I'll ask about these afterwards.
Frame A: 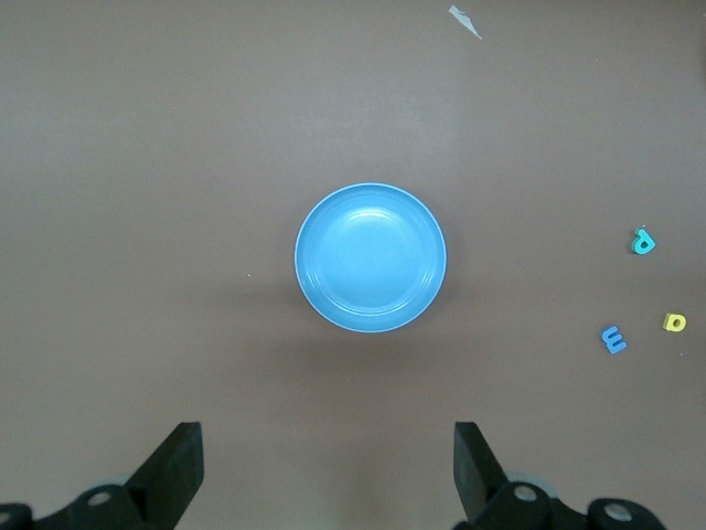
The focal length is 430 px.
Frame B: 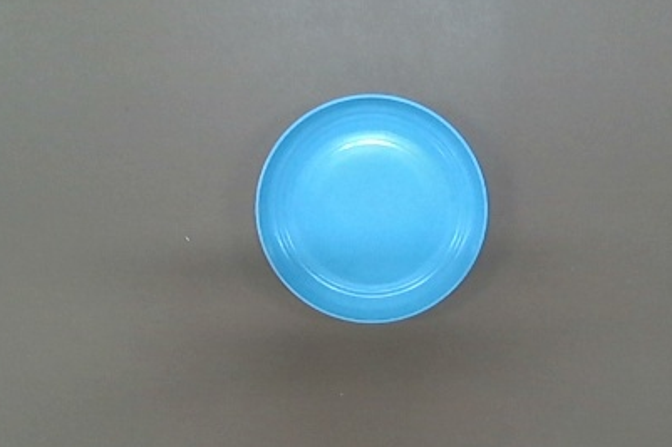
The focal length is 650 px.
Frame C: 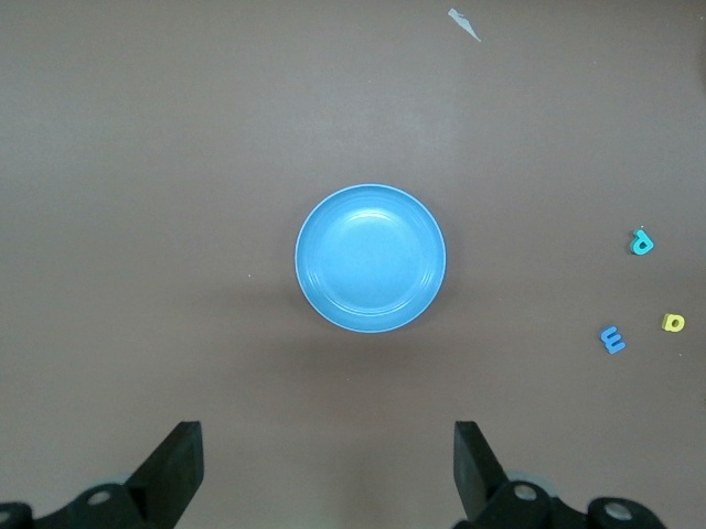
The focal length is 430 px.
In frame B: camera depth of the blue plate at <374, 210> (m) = 0.570
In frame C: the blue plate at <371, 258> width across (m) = 0.198
